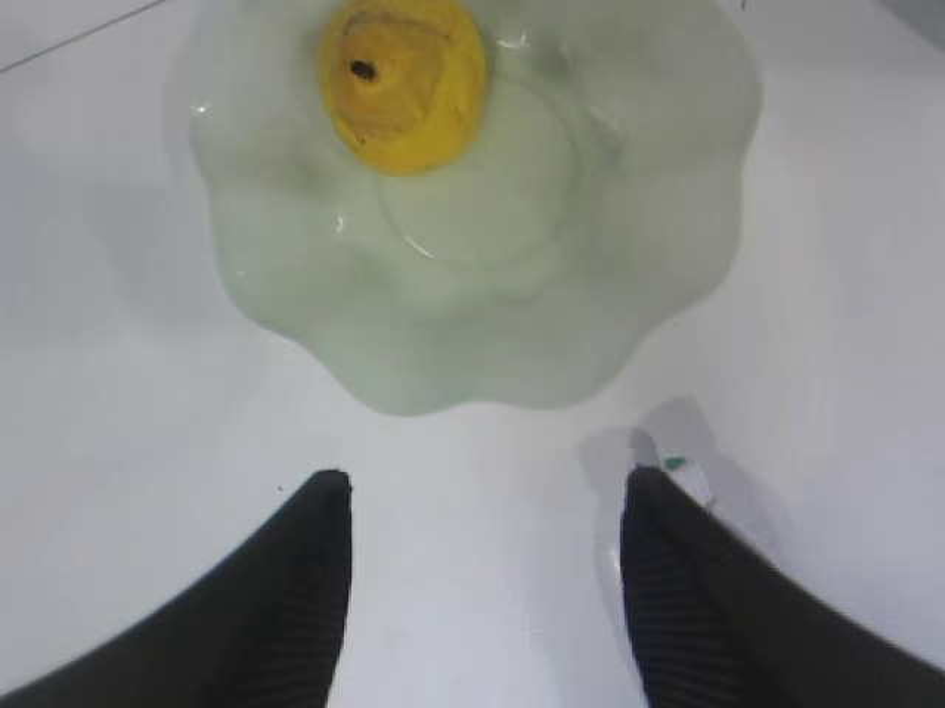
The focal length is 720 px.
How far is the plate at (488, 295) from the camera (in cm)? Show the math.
Real size ≈ 22.4 cm
Opposite edges: (210, 207), (740, 207)
Size in the image = 740 - 210 = 530 px
Depth = focal length × real size / size in the image = 720 × 22.4 / 530 = 30.4 cm
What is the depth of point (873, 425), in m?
0.324
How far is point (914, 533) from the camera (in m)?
0.324
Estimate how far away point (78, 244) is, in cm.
33.5
